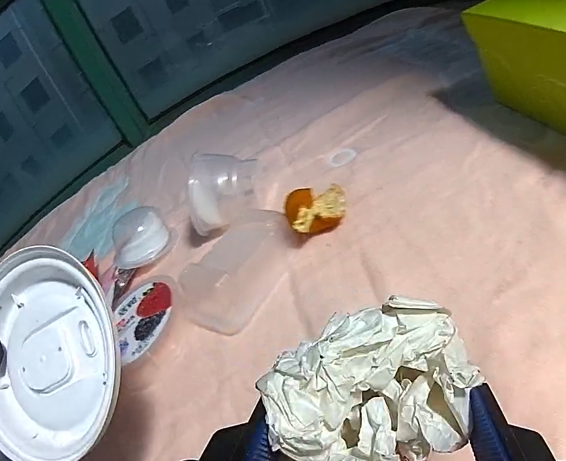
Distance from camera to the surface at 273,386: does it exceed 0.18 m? No.
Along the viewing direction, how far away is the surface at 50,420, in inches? It's roughly 5.9 in from the lens.
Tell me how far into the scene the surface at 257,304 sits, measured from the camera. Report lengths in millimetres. 257 mm from the camera.
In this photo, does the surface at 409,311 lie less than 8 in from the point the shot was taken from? Yes.
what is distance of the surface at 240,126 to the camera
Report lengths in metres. Close to 0.526 m.
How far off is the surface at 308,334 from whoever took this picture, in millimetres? Roughly 219 mm.
